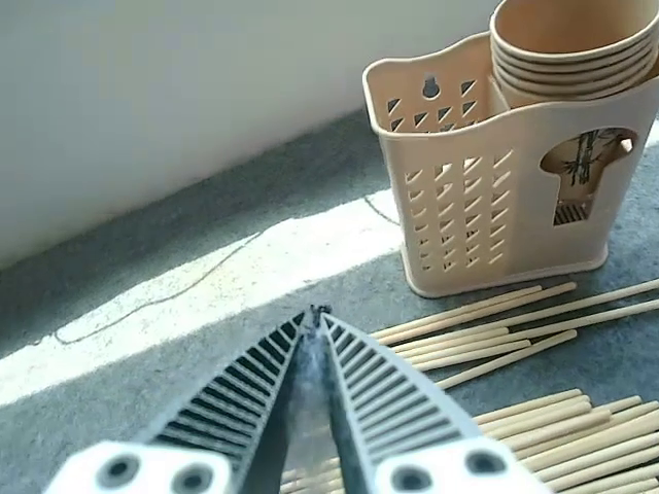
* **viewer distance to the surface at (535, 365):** 30.0cm
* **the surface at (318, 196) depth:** 45.0cm
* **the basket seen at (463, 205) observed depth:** 27.5cm
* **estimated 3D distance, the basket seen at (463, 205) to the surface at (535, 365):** 11.7cm
